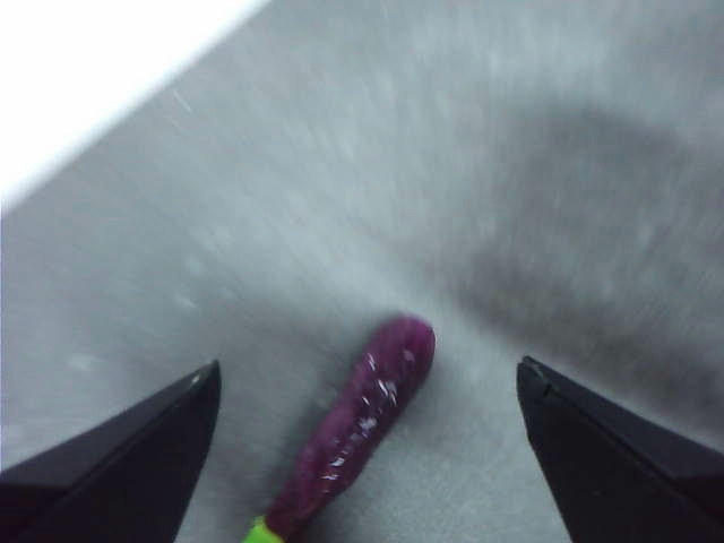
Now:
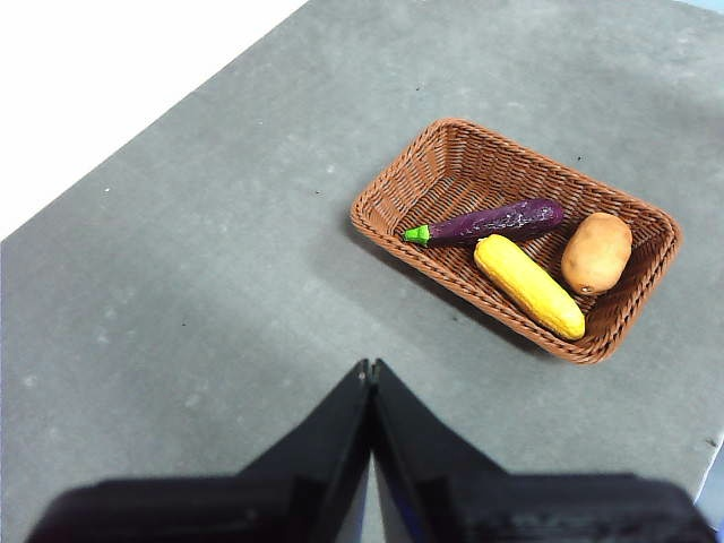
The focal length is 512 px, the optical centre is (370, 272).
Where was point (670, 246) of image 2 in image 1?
out of view
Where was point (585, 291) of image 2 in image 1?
out of view
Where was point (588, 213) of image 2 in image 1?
out of view
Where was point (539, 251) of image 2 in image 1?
out of view
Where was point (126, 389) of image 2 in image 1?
hidden
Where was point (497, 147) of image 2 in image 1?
out of view
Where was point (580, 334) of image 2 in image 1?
out of view
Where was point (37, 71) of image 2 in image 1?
out of view
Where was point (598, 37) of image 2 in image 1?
out of view
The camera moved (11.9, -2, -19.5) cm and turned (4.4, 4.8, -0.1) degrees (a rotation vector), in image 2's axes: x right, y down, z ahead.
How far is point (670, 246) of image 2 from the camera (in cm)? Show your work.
Same point in image 1: out of view, so can't triangulate
Depth: about 48.3 cm
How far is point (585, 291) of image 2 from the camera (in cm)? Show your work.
Same point in image 1: out of view, so can't triangulate
Depth: about 50.7 cm
